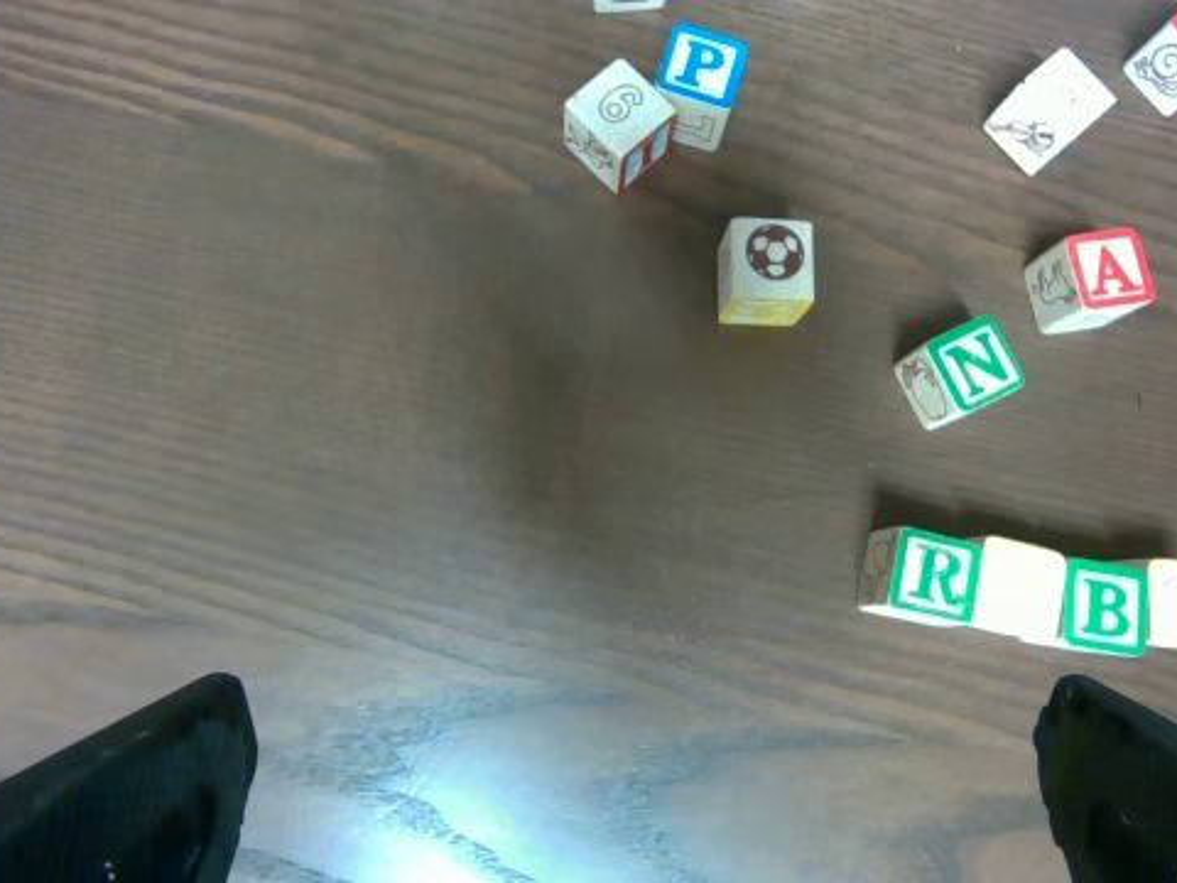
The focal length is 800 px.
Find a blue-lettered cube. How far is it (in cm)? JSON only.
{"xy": [707, 57], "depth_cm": 29.6}
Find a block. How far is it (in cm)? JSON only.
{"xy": [1060, 99], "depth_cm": 30.7}
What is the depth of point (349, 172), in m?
0.31
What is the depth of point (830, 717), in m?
0.29
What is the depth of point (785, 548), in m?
0.29
